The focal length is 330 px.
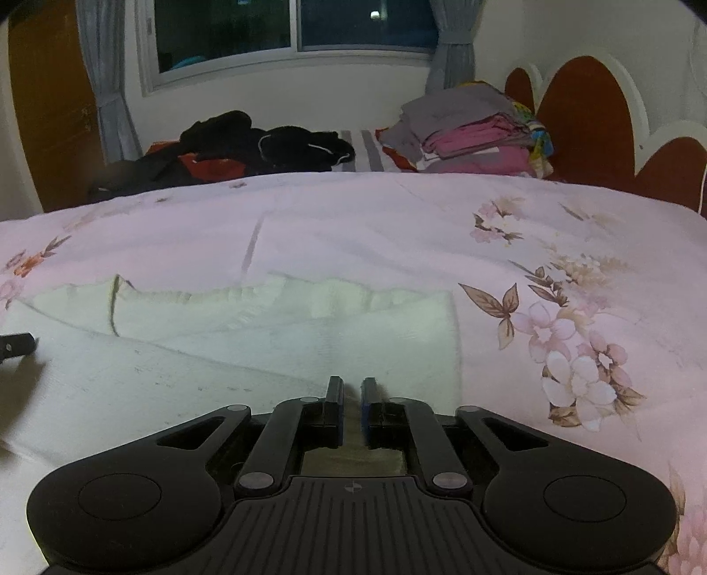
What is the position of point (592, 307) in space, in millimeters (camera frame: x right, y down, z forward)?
(199, 1, 217)

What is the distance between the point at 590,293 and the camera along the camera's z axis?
0.23 m

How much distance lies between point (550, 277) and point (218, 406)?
266 millimetres

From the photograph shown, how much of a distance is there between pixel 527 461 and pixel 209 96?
1.93 metres

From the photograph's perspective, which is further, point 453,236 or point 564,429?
point 453,236

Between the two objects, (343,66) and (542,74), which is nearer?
(542,74)

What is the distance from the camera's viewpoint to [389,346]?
7.52 inches

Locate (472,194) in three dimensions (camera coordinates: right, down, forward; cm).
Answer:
(13.9, -12.6, 34.3)

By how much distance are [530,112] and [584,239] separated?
1.21 m

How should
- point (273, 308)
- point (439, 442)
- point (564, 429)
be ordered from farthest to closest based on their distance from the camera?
point (273, 308), point (564, 429), point (439, 442)

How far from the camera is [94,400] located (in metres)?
0.16

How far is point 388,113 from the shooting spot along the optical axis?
5.032 ft

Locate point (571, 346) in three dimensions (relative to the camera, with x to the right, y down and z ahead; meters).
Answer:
(0.155, 0.029, 0.193)

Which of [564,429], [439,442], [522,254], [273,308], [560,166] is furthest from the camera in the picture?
[560,166]

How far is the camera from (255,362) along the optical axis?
183 mm

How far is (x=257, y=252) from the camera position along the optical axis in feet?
0.87

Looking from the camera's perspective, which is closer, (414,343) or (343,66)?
(414,343)

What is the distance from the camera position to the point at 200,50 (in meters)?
1.25

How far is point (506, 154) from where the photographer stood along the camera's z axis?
987mm

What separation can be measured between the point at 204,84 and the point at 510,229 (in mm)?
1787

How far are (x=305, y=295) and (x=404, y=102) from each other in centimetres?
169.8

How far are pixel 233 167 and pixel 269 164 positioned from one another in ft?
0.39

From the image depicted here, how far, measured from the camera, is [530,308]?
22.1cm
